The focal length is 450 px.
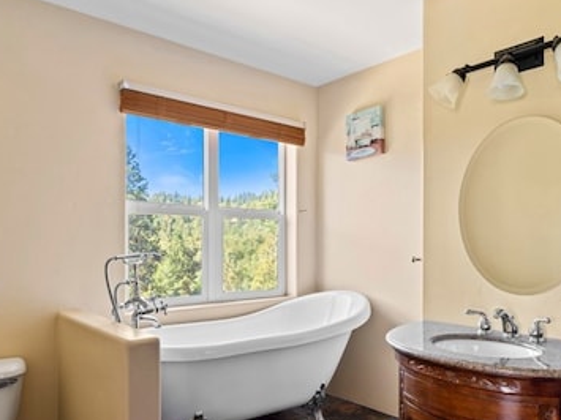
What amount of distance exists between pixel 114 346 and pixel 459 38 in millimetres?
2027

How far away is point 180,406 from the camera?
2.16m

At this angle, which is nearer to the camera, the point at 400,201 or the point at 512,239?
the point at 512,239

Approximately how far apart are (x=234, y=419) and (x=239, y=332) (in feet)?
2.38

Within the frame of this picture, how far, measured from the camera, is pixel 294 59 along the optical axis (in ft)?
10.1

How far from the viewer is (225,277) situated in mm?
3124

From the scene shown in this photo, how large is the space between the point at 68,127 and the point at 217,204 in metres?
0.99

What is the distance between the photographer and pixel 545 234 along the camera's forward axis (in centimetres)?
178

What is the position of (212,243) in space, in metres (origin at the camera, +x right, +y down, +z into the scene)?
(-0.44, 0.24, 3.09)

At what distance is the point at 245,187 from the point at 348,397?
5.50 ft

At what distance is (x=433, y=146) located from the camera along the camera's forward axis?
7.29 ft

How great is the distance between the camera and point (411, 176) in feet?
9.16

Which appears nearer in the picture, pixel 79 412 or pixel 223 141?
pixel 79 412

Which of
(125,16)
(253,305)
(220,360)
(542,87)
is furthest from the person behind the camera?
(253,305)

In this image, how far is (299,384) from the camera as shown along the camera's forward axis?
7.97ft

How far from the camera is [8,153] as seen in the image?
92.6 inches

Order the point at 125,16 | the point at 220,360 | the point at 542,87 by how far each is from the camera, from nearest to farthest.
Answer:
the point at 542,87
the point at 220,360
the point at 125,16

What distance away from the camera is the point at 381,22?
8.32 feet

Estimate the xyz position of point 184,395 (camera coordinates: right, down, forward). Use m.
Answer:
(-0.45, 0.90, 2.14)

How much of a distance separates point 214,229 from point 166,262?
1.30 ft

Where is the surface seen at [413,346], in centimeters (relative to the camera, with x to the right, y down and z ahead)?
(51, 52, 160)

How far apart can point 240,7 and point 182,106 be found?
0.70 meters

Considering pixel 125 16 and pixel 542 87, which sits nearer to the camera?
pixel 542 87
